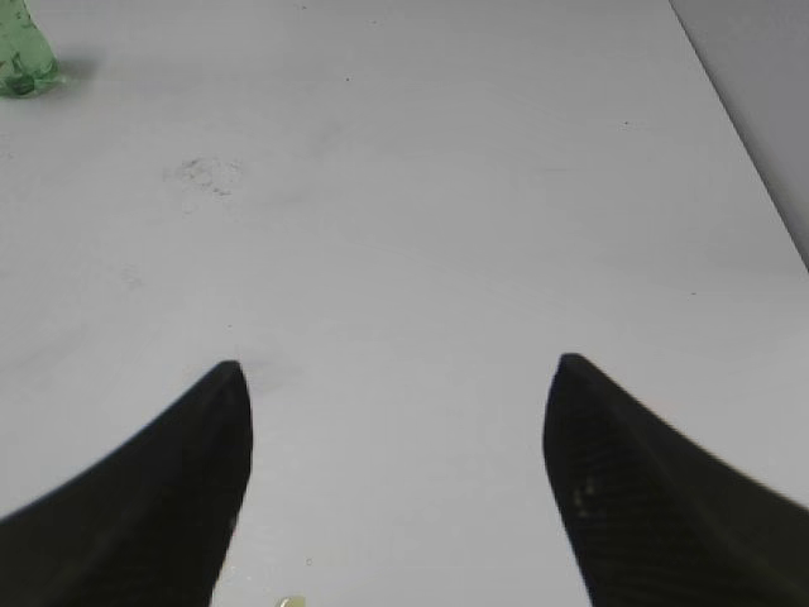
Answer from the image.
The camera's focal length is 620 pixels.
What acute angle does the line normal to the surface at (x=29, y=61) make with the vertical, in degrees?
79°
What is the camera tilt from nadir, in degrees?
35°
